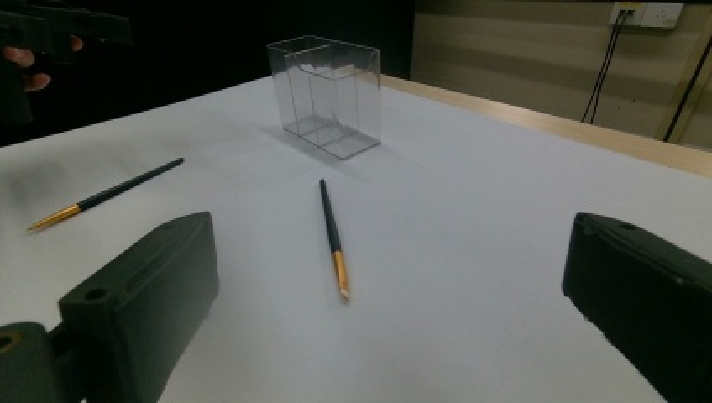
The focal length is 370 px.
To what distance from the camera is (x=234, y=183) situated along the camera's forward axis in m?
0.360

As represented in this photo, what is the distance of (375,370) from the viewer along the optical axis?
192 mm

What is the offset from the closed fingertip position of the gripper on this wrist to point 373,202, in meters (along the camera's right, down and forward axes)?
(0.007, -0.005, 0.205)

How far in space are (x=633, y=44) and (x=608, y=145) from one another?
104.6cm

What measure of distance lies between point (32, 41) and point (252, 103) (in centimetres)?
29.5

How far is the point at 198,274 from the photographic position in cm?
8.0

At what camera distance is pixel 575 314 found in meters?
0.210

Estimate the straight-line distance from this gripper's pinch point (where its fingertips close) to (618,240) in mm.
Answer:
60

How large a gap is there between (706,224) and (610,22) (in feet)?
3.911

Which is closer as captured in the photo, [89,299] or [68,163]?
[89,299]

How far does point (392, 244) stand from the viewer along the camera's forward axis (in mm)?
272

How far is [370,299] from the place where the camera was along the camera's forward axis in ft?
0.759

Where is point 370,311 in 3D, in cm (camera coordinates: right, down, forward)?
(0.9, 6.8, 22.4)

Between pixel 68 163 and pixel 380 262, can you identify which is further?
pixel 68 163

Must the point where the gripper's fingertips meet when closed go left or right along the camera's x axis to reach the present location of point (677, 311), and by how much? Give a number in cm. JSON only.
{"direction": "right", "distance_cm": 4.3}

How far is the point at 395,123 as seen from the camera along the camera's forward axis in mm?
448

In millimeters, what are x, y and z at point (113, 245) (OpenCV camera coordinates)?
(-196, 37, 293)

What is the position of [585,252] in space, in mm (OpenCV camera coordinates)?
(49, 11, 77)

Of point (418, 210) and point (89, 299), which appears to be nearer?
point (89, 299)

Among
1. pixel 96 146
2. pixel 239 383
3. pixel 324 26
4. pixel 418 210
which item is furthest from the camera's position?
pixel 324 26

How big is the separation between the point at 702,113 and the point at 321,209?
141.1cm

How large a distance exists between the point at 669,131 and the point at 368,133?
4.341ft

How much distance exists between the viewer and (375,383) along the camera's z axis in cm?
18.7

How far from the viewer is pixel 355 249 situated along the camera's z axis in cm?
27.0

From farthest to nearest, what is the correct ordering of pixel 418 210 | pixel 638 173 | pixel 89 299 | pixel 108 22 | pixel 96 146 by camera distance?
pixel 96 146 → pixel 108 22 → pixel 638 173 → pixel 418 210 → pixel 89 299

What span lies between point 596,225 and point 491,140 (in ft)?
1.131

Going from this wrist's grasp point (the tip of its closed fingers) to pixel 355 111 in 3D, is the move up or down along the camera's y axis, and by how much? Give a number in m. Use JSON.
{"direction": "up", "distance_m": 0.095}
